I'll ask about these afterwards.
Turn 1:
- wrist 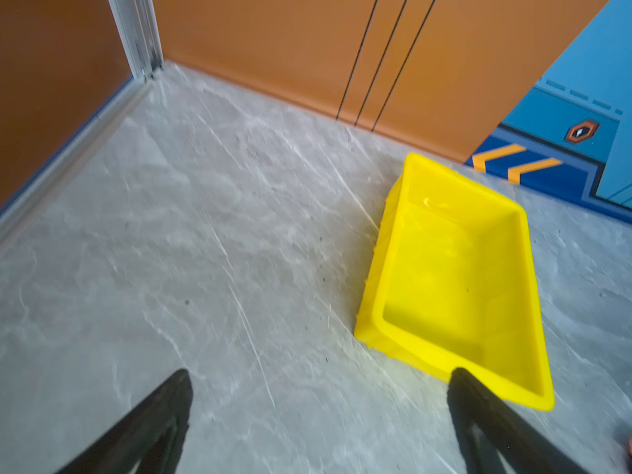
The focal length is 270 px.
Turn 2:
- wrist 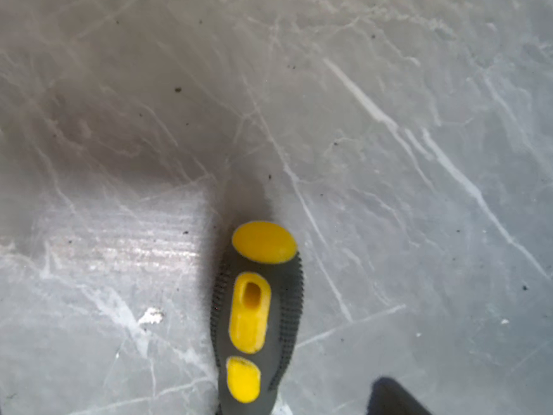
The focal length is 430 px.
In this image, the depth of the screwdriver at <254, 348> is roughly 12.4 centimeters.
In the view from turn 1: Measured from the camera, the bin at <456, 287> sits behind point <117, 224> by 6.0 centimeters.
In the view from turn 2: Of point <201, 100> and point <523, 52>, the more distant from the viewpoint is point <523, 52>.
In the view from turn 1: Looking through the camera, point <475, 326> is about 33.0 centimeters away.
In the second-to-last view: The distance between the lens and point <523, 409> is 29.8 centimeters.
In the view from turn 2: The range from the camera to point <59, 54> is 10.1 centimeters.
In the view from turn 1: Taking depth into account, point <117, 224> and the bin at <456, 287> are 41.3 centimeters apart.
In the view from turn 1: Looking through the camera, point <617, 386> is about 34.3 centimeters away.
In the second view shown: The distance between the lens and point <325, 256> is 15.5 centimeters.
